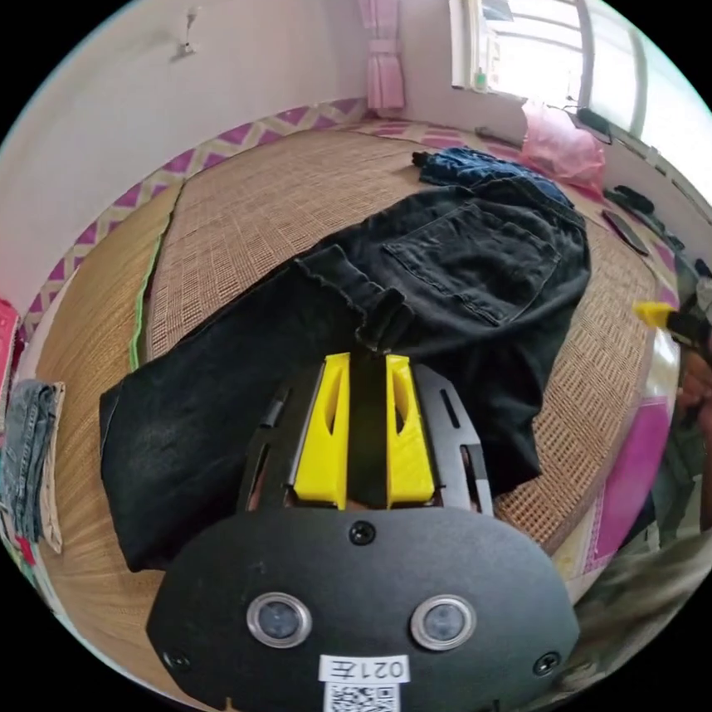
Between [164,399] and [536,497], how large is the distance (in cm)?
60.8

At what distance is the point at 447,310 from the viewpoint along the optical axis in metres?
0.35

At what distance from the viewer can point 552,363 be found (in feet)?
0.95

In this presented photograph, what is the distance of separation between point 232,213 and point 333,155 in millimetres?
683

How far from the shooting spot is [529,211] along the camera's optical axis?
0.45 metres

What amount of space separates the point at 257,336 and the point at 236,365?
0.06 meters

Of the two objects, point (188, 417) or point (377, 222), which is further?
point (377, 222)

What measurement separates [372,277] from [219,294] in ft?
1.17

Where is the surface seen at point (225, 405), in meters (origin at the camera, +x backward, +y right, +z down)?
(-0.322, -0.199, 0.075)

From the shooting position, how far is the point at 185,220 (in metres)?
0.83

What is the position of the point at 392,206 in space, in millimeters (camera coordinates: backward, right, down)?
(-484, 82, -355)

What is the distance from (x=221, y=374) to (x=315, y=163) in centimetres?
116.5

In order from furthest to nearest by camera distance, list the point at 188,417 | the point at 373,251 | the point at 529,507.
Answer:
the point at 373,251 > the point at 188,417 > the point at 529,507

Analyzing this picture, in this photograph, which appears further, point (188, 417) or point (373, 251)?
point (373, 251)

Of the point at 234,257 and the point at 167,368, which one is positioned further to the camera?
the point at 234,257

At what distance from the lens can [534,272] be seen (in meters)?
0.36

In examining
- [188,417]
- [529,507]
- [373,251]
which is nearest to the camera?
[529,507]

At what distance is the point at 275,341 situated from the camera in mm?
370

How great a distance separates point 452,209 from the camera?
505 millimetres

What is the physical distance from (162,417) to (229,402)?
0.493 feet

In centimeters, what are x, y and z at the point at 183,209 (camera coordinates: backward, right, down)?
(-94.3, -96.9, -80.6)

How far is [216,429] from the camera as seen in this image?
1.002 ft

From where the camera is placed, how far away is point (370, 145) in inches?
41.21
